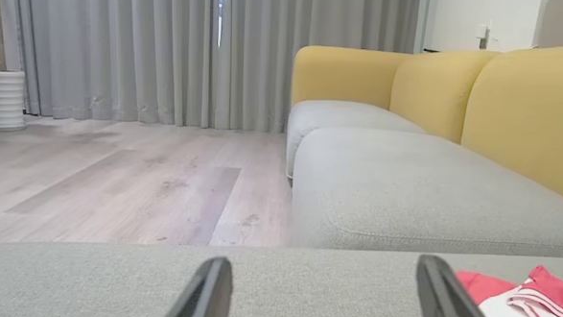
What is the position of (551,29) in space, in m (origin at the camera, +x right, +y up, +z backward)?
(1.034, 0.495, -1.793)

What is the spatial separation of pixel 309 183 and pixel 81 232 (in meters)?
0.88

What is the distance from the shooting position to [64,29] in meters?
3.78

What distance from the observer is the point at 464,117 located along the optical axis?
1.77 meters

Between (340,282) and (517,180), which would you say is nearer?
(340,282)

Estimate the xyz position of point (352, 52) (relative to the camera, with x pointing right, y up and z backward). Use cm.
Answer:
(44.2, 64.2, -298.7)

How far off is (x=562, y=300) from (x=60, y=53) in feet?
13.25

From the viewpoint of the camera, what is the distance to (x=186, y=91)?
151.55 inches

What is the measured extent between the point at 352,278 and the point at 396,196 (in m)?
0.41

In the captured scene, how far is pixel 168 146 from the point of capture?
2991 millimetres

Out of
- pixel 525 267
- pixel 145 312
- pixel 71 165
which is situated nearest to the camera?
pixel 145 312

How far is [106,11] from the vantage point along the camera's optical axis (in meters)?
3.76

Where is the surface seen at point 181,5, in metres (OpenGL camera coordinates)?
(-0.725, 1.114, -3.747)

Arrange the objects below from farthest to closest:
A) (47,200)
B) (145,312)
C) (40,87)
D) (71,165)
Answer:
(40,87) → (71,165) → (47,200) → (145,312)

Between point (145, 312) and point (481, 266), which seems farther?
point (481, 266)

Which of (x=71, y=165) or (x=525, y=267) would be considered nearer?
(x=525, y=267)

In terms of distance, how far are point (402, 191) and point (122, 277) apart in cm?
54.5

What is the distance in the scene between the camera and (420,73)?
2.35 metres

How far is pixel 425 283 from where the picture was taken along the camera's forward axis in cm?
9.5

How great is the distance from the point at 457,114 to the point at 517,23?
589 millimetres

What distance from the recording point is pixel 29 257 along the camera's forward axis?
18.01 inches

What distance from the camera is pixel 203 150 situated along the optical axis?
2946mm

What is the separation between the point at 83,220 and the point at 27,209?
233 mm
